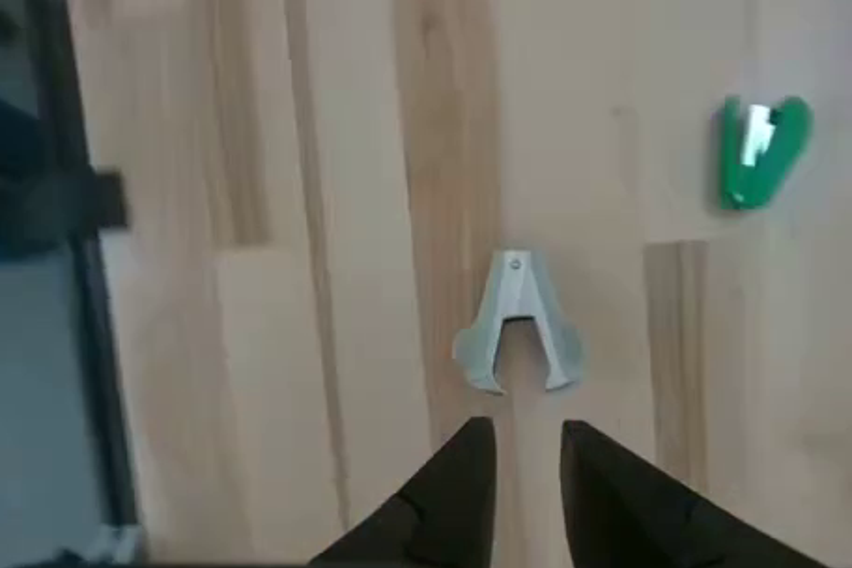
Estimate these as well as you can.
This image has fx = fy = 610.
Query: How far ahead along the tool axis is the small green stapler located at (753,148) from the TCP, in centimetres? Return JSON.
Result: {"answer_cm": 12.1}
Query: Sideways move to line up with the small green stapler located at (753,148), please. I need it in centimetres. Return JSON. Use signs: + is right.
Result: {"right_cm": 8.5}
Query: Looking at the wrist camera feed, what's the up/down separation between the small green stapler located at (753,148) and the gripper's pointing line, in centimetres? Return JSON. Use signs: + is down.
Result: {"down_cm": -4.4}
